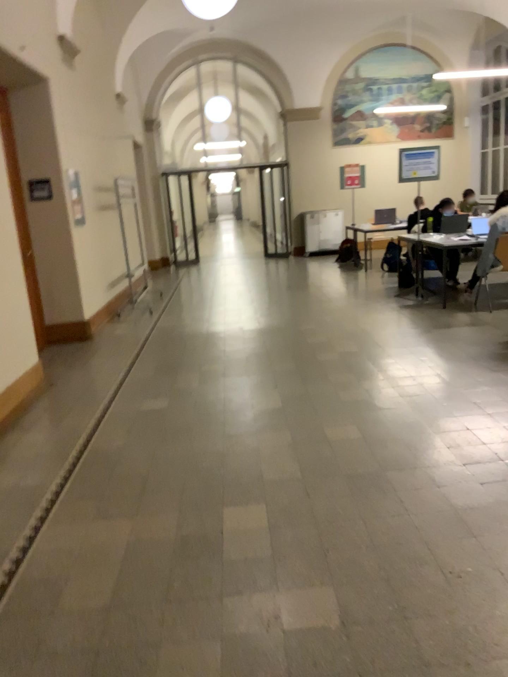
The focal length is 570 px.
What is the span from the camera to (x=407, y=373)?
426cm

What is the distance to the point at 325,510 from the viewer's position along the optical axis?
2.53 m

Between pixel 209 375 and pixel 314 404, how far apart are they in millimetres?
1142

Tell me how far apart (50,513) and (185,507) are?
667 mm

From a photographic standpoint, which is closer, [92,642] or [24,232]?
[92,642]

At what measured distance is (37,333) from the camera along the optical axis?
455 centimetres

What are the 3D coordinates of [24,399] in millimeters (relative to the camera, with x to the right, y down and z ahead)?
(-1745, 520, 4320)

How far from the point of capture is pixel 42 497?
2930 millimetres

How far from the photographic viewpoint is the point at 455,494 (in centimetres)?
255

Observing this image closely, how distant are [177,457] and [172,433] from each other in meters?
0.37

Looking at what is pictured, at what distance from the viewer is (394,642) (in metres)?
1.75

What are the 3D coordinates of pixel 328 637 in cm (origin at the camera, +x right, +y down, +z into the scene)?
(24, 97, 180)

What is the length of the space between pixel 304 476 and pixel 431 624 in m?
1.12

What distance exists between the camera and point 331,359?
4785 millimetres

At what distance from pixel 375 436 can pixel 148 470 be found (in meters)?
1.29

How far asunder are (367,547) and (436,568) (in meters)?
0.27

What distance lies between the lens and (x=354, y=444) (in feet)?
10.4

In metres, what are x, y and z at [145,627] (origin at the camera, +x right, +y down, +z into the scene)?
(-0.37, 1.01, 1.93)

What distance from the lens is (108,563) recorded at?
2311 millimetres

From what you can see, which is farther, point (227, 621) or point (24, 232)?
point (24, 232)
